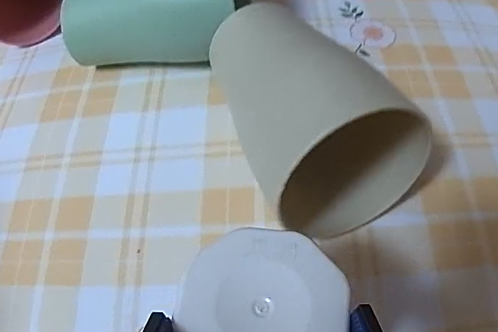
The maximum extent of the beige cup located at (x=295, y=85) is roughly 0.117 m.
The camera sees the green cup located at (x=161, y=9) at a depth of 0.216 m.
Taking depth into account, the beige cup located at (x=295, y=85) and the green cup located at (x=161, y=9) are 0.101 m apart.
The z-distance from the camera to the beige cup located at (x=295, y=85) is 0.165 m.
